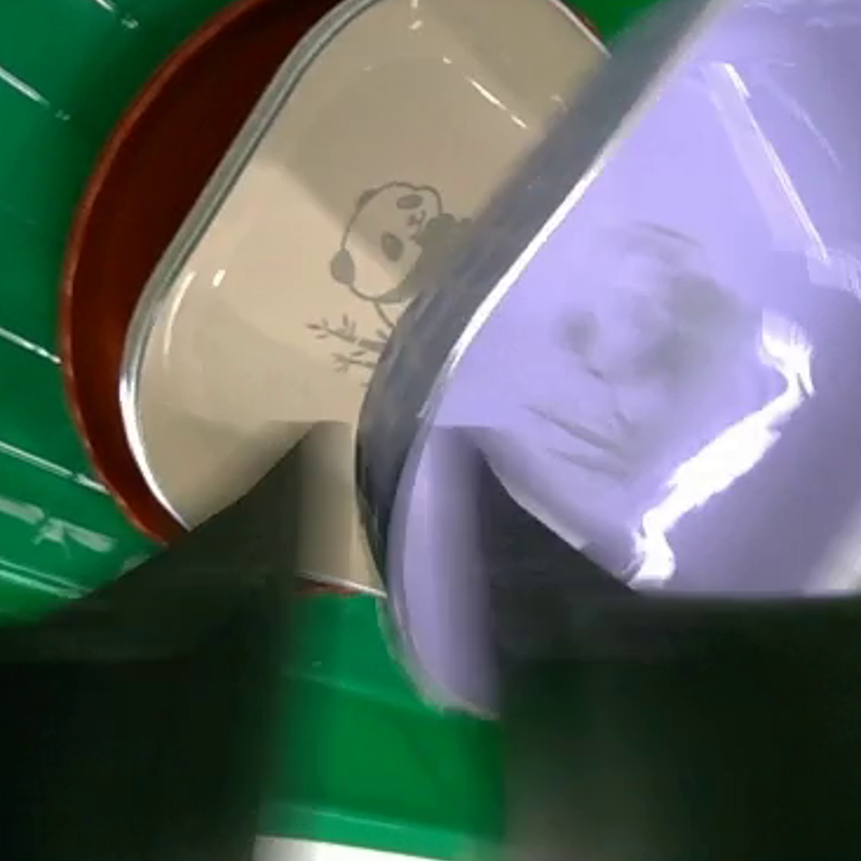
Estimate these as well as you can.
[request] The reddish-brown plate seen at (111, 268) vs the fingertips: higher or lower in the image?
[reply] higher
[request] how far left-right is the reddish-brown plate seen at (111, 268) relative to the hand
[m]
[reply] 0.058 m to the left
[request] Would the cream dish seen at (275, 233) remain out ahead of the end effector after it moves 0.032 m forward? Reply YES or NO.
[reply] YES
